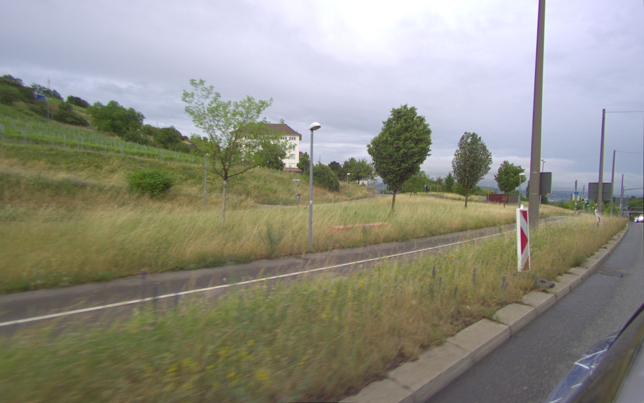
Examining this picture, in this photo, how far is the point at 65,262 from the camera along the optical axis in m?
7.17

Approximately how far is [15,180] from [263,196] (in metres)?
20.8

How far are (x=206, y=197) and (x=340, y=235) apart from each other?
17.5 metres

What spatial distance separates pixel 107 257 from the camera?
7.66 m

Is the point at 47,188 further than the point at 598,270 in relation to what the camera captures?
Yes

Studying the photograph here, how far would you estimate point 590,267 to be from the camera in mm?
7091

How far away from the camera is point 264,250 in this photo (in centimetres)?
988

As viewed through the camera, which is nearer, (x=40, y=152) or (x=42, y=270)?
(x=42, y=270)

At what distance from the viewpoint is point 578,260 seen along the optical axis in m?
7.28

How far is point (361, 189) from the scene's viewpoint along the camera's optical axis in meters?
73.1

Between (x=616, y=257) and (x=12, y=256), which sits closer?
(x=12, y=256)

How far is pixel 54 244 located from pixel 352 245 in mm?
8538

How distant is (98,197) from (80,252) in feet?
49.5

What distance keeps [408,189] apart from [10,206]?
5144 cm

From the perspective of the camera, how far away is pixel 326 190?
49391 millimetres

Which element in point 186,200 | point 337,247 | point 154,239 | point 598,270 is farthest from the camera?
point 186,200

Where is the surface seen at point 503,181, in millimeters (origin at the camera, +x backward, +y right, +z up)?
(-40662, 22655, 1849)

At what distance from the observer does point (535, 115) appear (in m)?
13.7

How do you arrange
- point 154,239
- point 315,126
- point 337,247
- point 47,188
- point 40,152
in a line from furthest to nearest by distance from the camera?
point 40,152
point 47,188
point 337,247
point 315,126
point 154,239

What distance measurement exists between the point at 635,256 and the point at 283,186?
3426cm

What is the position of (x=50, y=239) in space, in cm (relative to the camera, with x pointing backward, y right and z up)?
(-842, -675, -103)

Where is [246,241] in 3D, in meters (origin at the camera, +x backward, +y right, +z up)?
(-9.77, -2.08, -1.23)

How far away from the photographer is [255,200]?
113 feet
